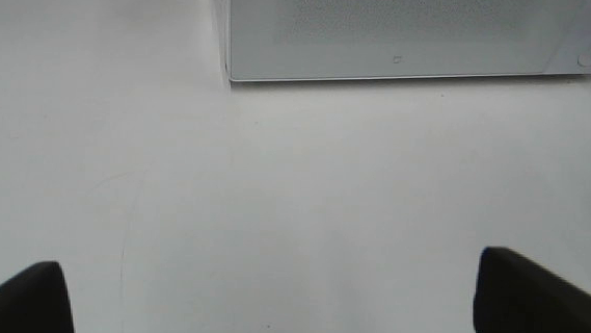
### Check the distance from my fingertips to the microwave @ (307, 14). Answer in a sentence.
It measures 394 mm.

